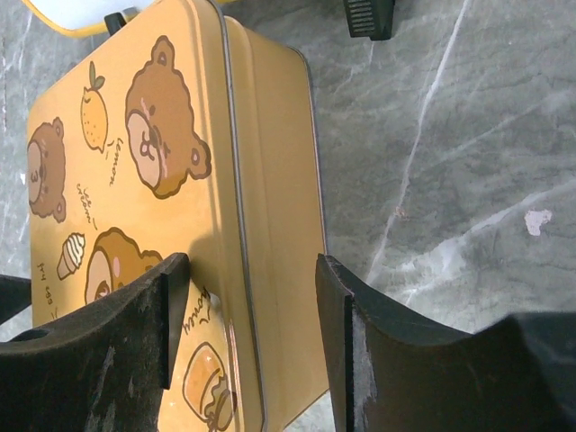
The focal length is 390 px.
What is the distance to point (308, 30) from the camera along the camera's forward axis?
19.0 centimetres

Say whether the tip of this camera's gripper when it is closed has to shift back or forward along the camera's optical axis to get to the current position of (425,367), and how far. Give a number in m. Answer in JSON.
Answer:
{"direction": "back", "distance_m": 0.094}

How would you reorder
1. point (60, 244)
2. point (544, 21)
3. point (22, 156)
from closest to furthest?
point (544, 21) → point (60, 244) → point (22, 156)

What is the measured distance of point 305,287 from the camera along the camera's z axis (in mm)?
169

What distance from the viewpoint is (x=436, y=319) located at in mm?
166

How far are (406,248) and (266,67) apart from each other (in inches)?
3.80

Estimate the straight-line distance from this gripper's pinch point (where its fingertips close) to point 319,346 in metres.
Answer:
0.05

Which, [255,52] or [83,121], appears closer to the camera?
[255,52]

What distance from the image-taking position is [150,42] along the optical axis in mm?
152

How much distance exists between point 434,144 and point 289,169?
0.06 m

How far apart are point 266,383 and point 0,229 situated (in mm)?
437

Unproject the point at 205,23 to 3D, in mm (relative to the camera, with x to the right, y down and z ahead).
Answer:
(-30, -69, 138)

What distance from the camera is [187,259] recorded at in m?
0.14

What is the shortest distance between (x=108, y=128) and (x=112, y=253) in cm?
5.8

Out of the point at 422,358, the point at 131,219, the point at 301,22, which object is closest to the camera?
the point at 422,358

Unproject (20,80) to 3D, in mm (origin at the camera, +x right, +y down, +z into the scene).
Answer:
(-270, -136, 376)

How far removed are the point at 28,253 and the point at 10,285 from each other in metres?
0.17

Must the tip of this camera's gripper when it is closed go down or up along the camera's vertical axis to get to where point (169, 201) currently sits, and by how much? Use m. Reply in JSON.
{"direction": "up", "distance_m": 0.024}

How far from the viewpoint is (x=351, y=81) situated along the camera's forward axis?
180 millimetres

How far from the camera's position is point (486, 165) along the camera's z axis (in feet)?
0.50

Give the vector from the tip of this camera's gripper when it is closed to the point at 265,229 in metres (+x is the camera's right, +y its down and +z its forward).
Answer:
(0.005, -0.013, 0.003)

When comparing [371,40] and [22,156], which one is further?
[22,156]

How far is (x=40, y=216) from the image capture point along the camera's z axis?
9.01 inches

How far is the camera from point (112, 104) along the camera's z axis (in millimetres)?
171

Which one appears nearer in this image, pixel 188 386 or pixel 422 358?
pixel 422 358

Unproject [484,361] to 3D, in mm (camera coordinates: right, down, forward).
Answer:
(22, 16, 45)

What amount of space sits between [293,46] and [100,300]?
153 mm
